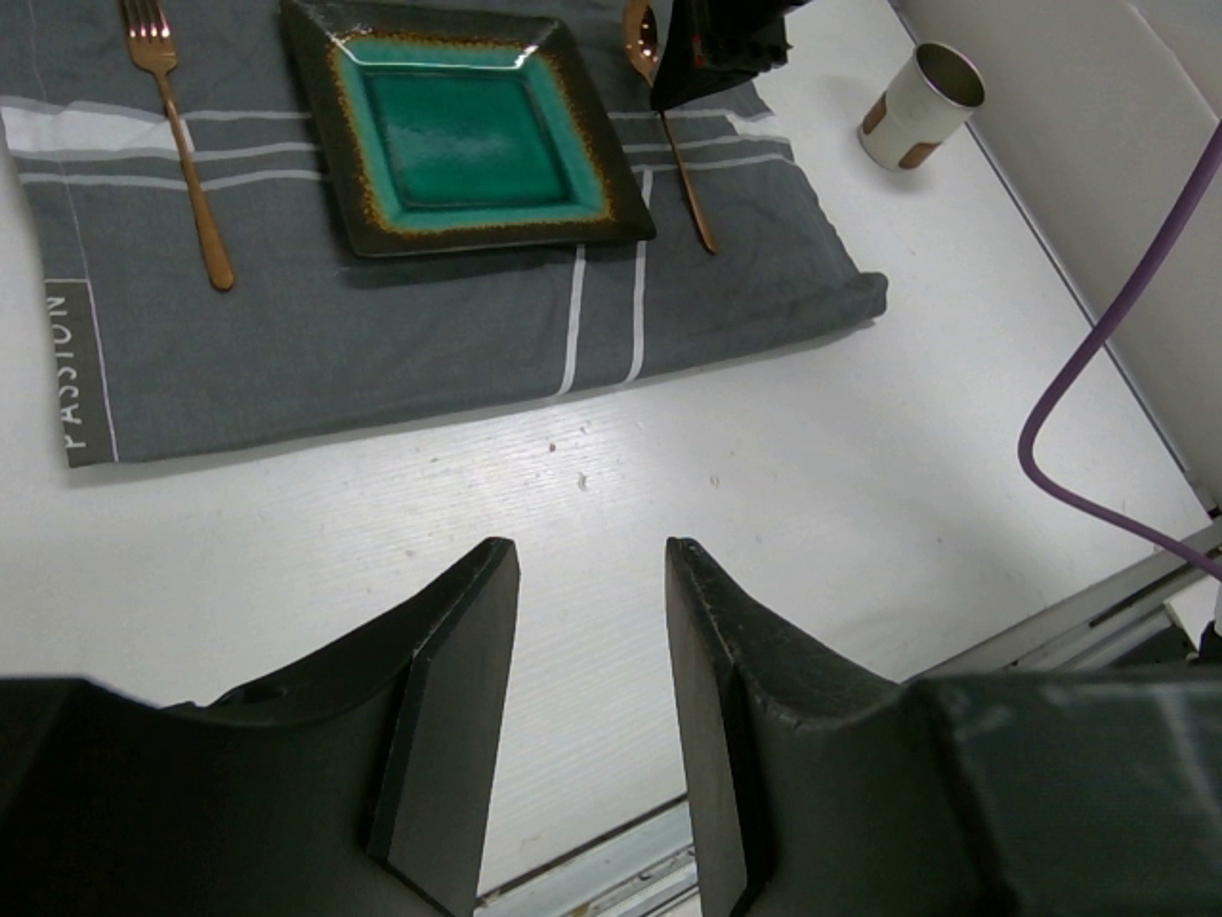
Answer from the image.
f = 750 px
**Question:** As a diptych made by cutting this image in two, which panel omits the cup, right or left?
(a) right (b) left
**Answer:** (b) left

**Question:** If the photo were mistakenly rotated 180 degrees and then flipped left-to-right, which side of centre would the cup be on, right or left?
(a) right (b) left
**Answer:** (a) right

